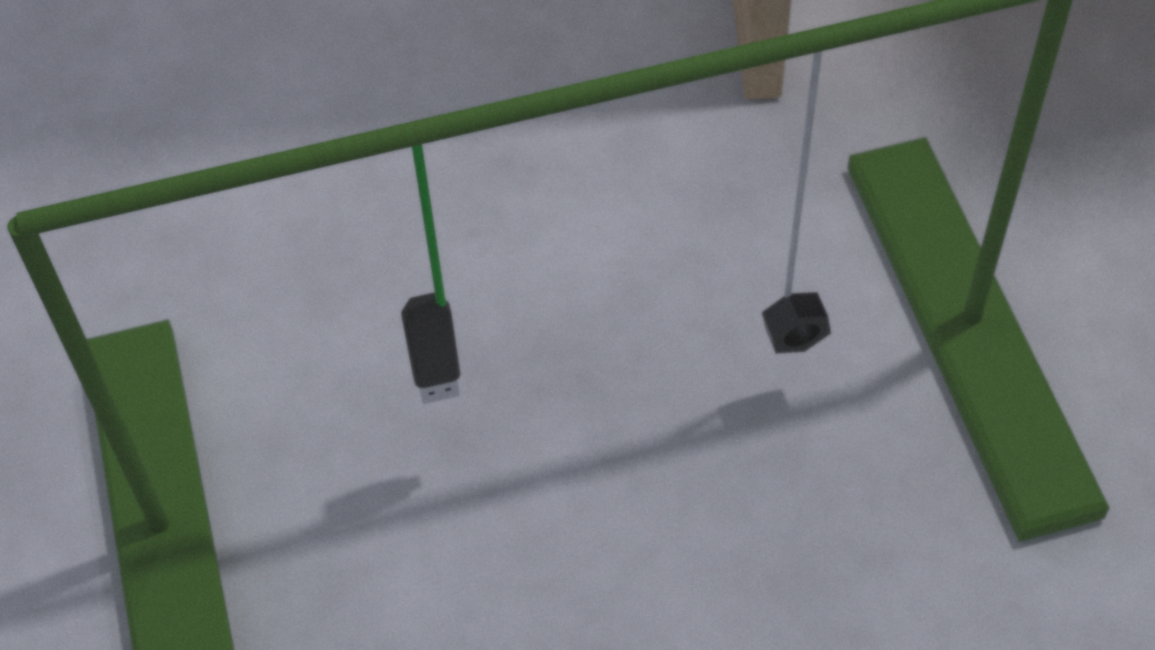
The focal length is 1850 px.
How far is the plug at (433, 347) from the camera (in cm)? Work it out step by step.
Real size ≈ 1.5 cm
Edge pixels: (407, 352), (455, 343)
Size in pixels = √((455 - 407)² + (352 - 343)²) = 49 px
Distance from the camera = focal length × real size / size in pixels = 1850 × 1.5 / 49 = 56.6 cm
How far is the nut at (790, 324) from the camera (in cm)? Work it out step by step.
Real size ≈ 2.0 cm
Edge pixels: (768, 334), (825, 311)
Size in pixels = √((825 - 768)² + (334 - 311)²) = 61 px
Distance from the camera = focal length × real size / size in pixels = 1850 × 2.0 / 61 = 60.7 cm
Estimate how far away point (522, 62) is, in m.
0.721
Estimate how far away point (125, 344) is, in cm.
63.9
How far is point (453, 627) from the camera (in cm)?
59.1
